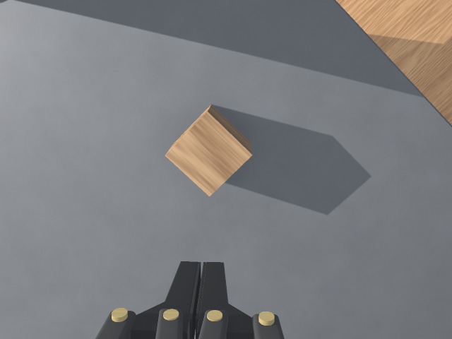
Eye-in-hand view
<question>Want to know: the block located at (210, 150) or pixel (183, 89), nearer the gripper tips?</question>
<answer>The block located at (210, 150)</answer>
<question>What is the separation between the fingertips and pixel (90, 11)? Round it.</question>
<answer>0.33 m</answer>
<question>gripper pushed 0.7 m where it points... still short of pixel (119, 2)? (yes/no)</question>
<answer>No</answer>
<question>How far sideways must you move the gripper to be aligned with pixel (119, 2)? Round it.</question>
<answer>Left 0.10 m</answer>
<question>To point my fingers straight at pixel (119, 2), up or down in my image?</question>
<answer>Up</answer>
